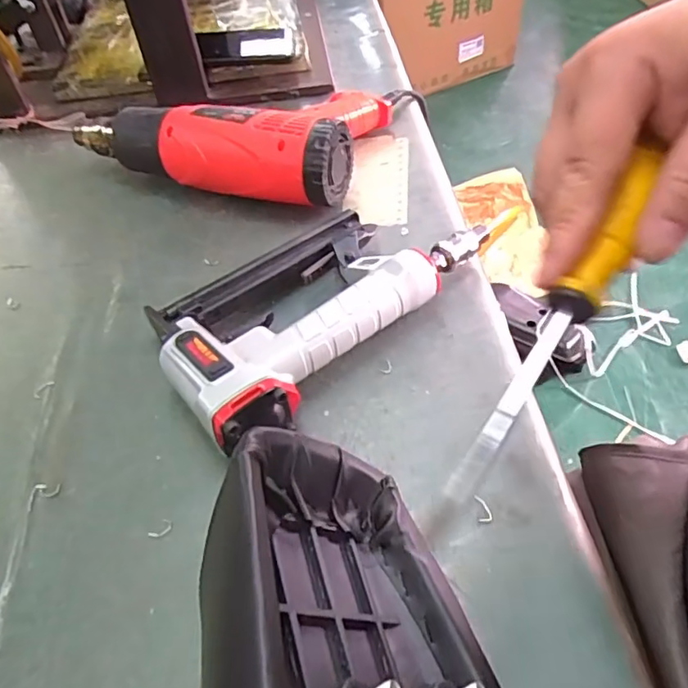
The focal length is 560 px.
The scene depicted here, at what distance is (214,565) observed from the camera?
8.58 inches

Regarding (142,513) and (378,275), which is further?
(378,275)

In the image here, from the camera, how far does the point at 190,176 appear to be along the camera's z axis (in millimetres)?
491

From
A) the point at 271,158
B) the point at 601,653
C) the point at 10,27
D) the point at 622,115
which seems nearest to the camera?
the point at 622,115

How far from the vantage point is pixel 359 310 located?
358mm

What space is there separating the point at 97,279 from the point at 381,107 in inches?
12.58

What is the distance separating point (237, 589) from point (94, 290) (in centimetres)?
31.9

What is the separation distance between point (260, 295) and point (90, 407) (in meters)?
0.138

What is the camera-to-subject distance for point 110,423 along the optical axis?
14.14 inches

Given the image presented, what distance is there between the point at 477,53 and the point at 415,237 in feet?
7.017

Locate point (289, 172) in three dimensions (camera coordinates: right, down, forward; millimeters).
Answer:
(-43, -136, 446)

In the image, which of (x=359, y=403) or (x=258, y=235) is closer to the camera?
(x=359, y=403)

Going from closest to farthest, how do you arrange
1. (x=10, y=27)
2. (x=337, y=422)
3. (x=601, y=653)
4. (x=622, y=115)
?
1. (x=622, y=115)
2. (x=601, y=653)
3. (x=337, y=422)
4. (x=10, y=27)

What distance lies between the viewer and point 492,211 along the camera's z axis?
160.8cm

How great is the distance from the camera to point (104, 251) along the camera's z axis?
0.473 m

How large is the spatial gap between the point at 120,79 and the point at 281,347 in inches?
18.54

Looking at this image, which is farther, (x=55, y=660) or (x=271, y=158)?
(x=271, y=158)

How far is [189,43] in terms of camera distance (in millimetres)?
586

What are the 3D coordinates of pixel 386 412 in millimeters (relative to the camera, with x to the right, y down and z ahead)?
(26, 43, 349)

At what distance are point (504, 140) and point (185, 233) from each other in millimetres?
1794

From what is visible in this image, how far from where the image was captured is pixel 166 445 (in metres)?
0.345

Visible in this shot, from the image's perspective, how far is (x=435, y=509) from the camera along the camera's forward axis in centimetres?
30.4

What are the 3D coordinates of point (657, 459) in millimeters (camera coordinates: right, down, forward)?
(214, 79, 383)
